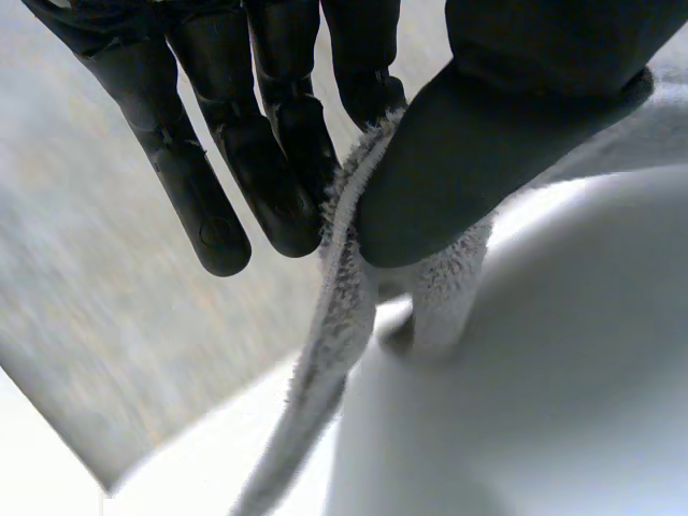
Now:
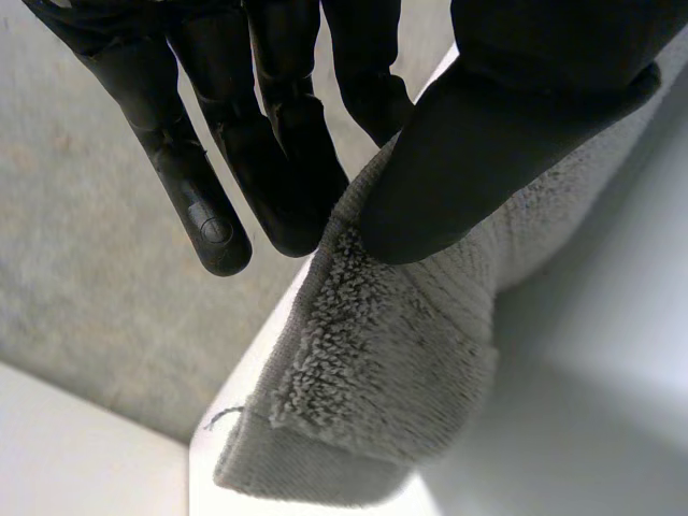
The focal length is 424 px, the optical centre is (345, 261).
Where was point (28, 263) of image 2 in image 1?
[38, 221]
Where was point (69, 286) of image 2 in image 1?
[67, 261]
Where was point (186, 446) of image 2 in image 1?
[106, 489]
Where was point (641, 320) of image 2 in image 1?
out of view
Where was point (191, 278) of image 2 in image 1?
[198, 304]
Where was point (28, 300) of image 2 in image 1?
[19, 259]
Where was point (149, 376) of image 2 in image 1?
[106, 393]
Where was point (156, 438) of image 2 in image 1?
[78, 468]
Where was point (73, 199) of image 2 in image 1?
[114, 174]
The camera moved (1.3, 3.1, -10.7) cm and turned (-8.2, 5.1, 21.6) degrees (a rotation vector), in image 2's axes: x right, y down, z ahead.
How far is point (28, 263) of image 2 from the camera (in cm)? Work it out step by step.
Same point in image 1: (38, 221)
Lens distortion: small
Corrected for the turn = (38, 221) rotated by (8.2, -5.1, -21.6) degrees = (-29, 289)
Disparity in x = -29 - 28 = -57 px
Pixels from centre = -29 - 345 = -374 px
Depth = (focal length · move right - pixels from centre · move ahead) / disparity = (424 · 1.3 - (-374) · (-10.7)) / (-57) = (551.2 - 4001.8) / (-57) = -3450.6 / (-57) = 60.5 cm
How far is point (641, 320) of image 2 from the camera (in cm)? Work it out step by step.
Same point in image 1: out of view, so can't triangulate
Estimated depth ≈ 19.9 cm
